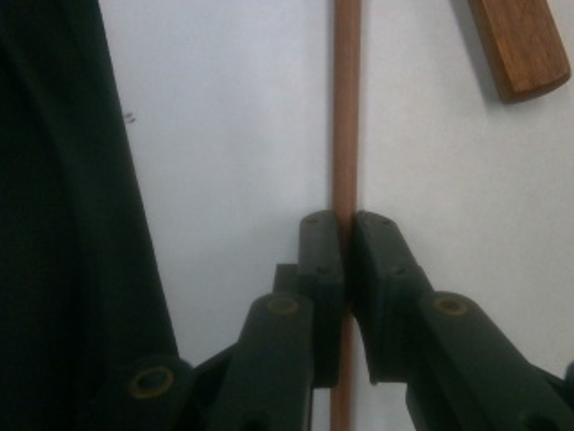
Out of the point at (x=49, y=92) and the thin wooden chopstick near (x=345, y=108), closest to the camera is the thin wooden chopstick near (x=345, y=108).
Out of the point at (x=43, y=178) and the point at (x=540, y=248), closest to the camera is the point at (x=540, y=248).
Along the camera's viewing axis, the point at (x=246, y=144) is 110 millimeters out.
